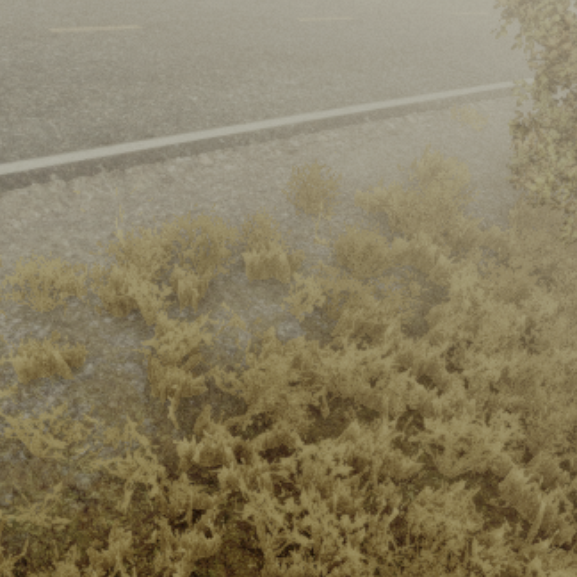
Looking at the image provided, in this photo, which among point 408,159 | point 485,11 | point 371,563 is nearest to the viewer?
point 371,563

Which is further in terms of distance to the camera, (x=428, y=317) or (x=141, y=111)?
(x=141, y=111)

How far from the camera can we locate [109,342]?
4.83m

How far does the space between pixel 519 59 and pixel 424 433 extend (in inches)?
454

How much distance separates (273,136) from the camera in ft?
27.6

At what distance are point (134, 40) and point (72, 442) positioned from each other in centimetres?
782

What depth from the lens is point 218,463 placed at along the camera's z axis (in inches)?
164

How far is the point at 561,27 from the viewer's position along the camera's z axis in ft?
23.5

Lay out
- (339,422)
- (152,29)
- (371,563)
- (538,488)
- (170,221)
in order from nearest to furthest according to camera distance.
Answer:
(371,563) → (538,488) → (339,422) → (170,221) → (152,29)

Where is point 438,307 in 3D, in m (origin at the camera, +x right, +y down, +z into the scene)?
(1.55, 0.23, 5.78)

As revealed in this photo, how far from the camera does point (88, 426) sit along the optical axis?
4.17 metres

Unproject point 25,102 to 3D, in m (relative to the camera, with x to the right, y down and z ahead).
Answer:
(-3.23, -2.21, 7.71)

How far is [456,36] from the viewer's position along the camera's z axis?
13661 mm

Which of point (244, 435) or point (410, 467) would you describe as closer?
point (410, 467)

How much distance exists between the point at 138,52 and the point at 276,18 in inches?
151

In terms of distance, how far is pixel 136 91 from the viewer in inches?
335

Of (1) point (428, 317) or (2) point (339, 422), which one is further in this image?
(1) point (428, 317)

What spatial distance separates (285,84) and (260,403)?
260 inches

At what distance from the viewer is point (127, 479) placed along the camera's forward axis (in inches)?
154

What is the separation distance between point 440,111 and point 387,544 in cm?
848

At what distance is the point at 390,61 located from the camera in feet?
37.7

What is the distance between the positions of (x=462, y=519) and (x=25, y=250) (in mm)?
4615

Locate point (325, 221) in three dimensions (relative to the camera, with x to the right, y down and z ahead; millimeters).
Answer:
(452, -727, 6913)
